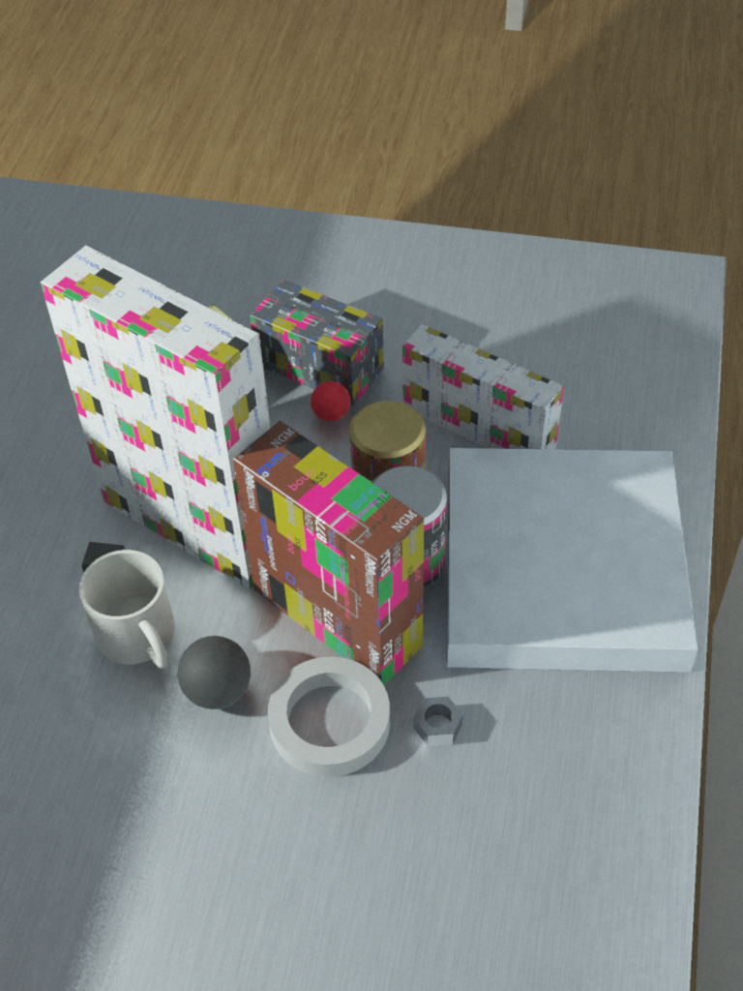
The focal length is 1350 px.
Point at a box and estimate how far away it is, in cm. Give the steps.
Pixel: (318, 339)
Endpoints: (253, 313), (382, 368)
Size in pixels = √((382 - 253)² + (368 - 313)²) = 140 px
Real size ≈ 15.4 cm
Distance from the camera = focal length · real size / size in pixels = 1350 · 15.4 / 140 = 148.5 cm
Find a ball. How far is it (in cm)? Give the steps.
Pixel: (214, 672)
Endpoints: (177, 672), (250, 672)
Size in pixels = 250 - 177 = 73 px
Real size ≈ 6.5 cm
Distance from the camera = focal length · real size / size in pixels = 1350 · 6.5 / 73 = 120.2 cm
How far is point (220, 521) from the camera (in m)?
1.26
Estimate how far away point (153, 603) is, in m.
1.23
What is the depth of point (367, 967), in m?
1.10
